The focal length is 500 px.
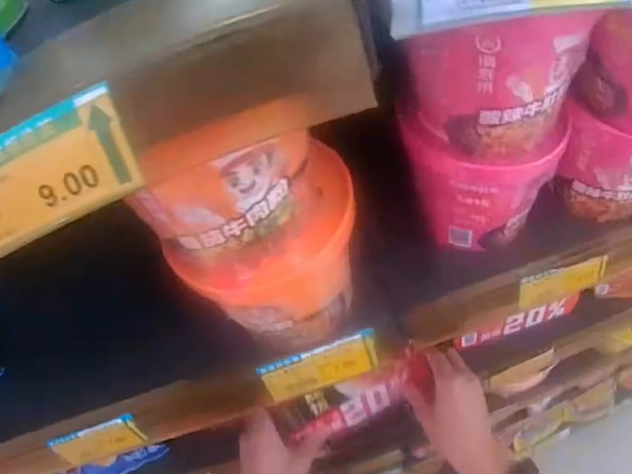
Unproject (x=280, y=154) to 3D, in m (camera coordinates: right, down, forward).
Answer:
(-0.015, -0.035, 0.208)

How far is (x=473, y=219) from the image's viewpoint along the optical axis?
1.094 ft

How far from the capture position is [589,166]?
32.4 cm

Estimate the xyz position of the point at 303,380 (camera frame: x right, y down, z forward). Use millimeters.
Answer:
(-10, 106, 361)

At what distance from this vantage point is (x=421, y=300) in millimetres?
422

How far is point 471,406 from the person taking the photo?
0.458 metres

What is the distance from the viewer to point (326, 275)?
0.299m

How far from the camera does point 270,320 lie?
0.983 feet

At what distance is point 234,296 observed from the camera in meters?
0.270

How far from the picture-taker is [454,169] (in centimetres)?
30.2

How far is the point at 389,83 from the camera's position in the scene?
0.956 feet

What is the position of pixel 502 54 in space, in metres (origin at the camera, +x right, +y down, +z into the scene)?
(0.084, -0.088, 0.211)
